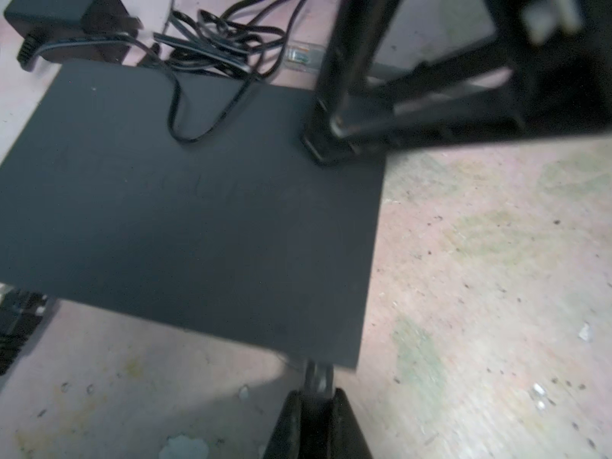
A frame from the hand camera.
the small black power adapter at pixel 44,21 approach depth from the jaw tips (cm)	11
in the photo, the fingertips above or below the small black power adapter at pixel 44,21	below
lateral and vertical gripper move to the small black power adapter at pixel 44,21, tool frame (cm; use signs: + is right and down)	(-14, -13)
